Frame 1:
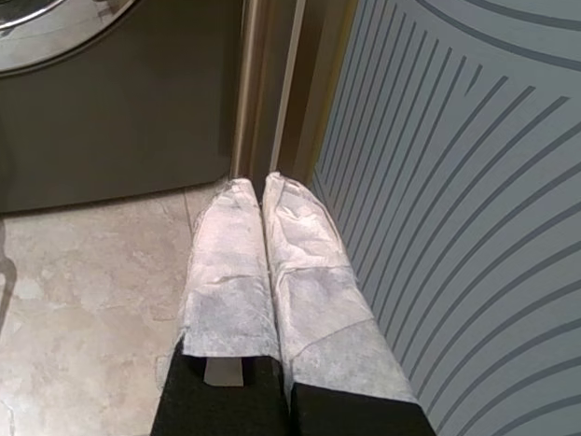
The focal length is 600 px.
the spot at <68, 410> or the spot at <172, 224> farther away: spot at <172, 224>
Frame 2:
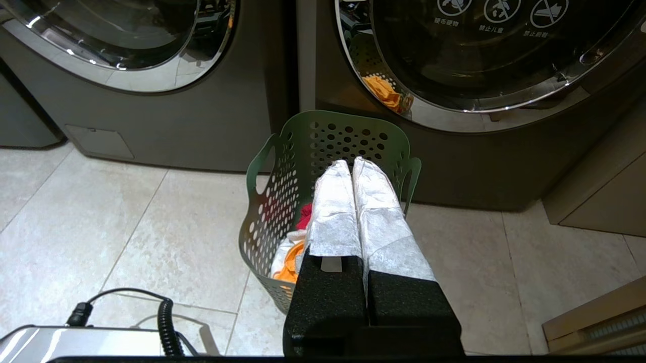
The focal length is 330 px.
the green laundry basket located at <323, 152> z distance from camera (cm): 80.9
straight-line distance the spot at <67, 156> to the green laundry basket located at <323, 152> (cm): 82.4
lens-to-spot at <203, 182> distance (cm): 96.9
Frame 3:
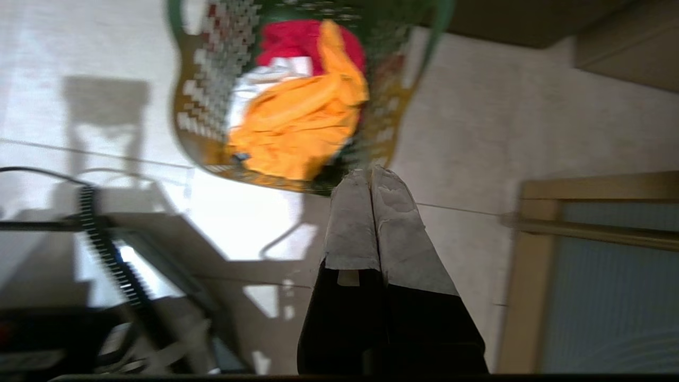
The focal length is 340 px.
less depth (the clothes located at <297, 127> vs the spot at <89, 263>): spot at <89, 263>
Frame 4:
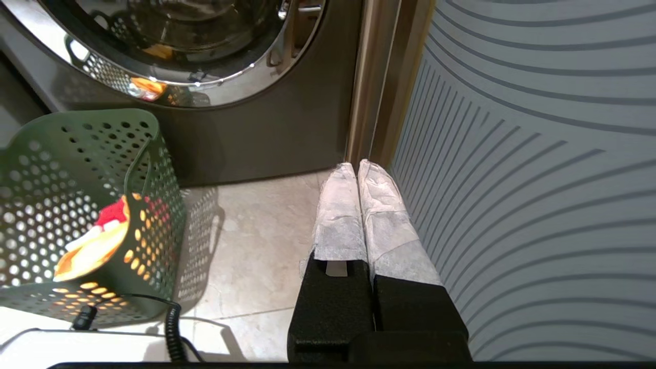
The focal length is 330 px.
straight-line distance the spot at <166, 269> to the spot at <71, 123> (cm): 37.7
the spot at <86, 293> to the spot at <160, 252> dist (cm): 15.9
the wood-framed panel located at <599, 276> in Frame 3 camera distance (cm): 56.1
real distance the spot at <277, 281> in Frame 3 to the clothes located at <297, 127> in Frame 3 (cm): 31.8
